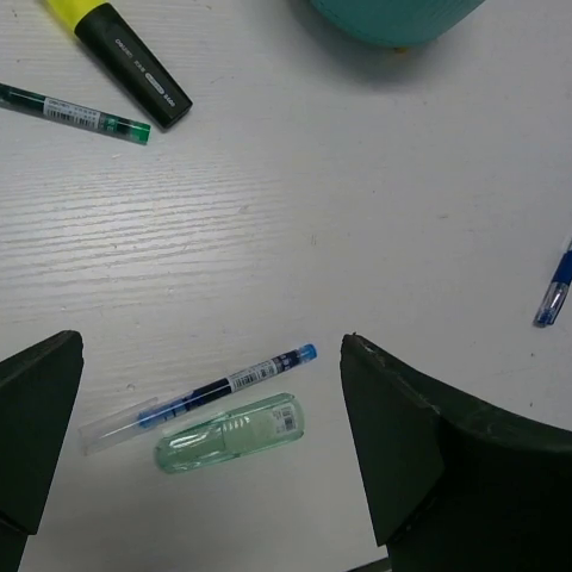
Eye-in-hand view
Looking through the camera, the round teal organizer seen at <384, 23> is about 29.0 centimeters away.
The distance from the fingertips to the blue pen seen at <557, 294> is 31.3 centimeters.
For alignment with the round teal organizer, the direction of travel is right.
